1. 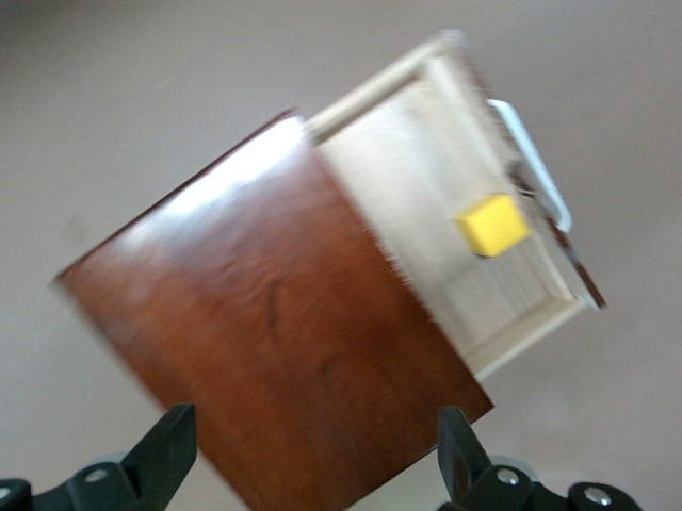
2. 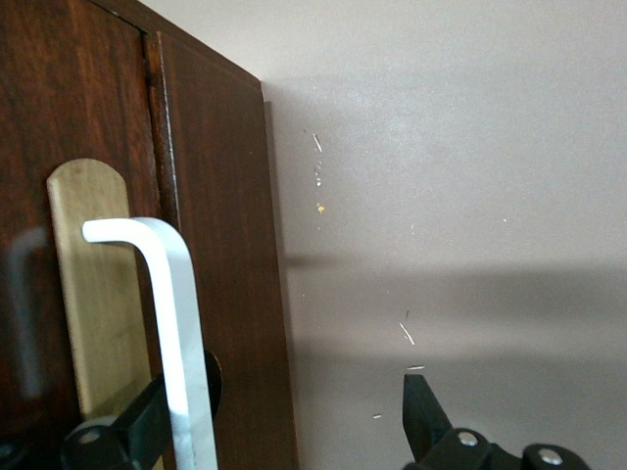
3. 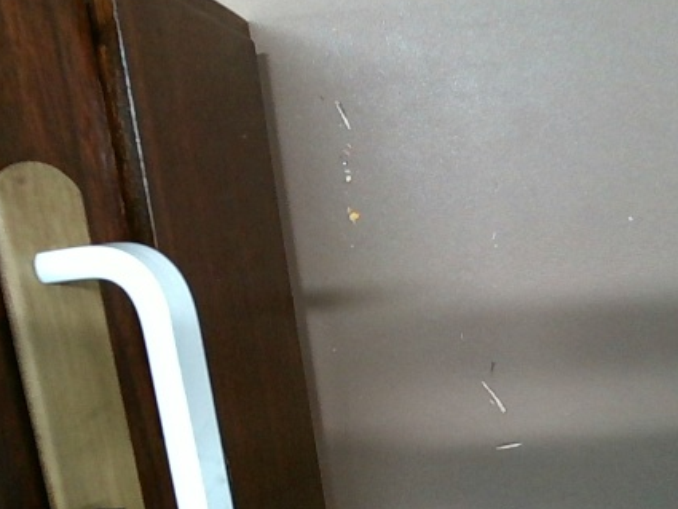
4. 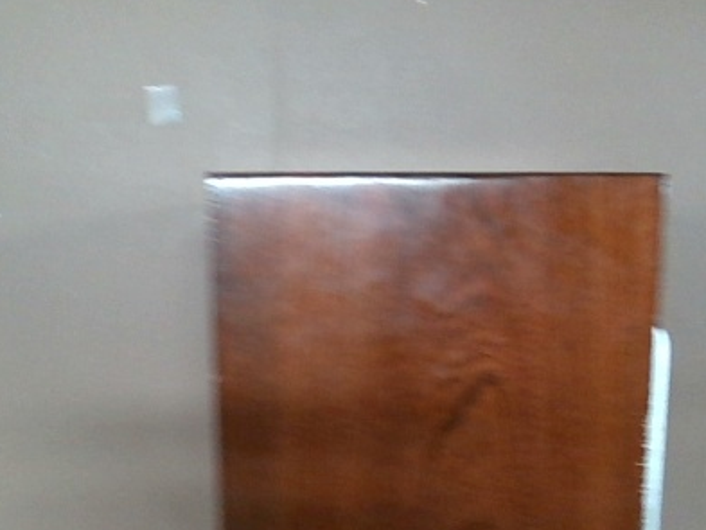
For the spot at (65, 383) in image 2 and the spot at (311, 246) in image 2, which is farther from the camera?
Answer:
spot at (311, 246) in image 2
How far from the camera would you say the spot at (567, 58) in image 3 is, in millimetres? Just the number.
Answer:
250
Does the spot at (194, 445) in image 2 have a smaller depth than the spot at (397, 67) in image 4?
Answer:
Yes.
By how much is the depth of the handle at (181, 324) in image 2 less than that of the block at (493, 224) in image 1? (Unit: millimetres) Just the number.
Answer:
319
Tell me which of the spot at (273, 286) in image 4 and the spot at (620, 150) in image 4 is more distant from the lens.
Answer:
spot at (620, 150) in image 4
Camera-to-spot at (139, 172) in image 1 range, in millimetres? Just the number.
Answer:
547
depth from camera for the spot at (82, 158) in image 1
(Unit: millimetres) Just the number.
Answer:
539
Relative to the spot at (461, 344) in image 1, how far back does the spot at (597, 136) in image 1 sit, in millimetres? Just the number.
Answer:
96
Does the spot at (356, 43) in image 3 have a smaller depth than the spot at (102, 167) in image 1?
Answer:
Yes.
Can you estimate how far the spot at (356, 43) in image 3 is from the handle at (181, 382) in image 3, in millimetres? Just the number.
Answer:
187
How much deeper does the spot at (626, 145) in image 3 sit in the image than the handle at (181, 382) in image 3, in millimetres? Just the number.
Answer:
112
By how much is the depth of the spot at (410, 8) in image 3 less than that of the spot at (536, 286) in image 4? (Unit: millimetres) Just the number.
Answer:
136
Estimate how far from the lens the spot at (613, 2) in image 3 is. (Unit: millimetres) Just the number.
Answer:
244
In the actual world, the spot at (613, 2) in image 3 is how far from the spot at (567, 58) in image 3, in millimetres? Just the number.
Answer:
26
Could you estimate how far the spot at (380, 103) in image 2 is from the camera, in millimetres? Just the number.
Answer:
243
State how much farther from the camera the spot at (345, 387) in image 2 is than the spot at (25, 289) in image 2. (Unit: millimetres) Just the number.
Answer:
165
